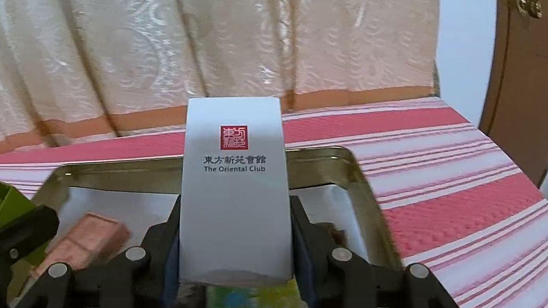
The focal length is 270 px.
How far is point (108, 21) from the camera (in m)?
0.294
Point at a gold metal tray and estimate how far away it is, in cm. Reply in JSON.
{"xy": [333, 164], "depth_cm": 21.4}
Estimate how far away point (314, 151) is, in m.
0.212
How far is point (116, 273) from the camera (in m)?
0.065
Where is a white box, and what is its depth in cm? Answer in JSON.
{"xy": [234, 206], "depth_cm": 9.4}
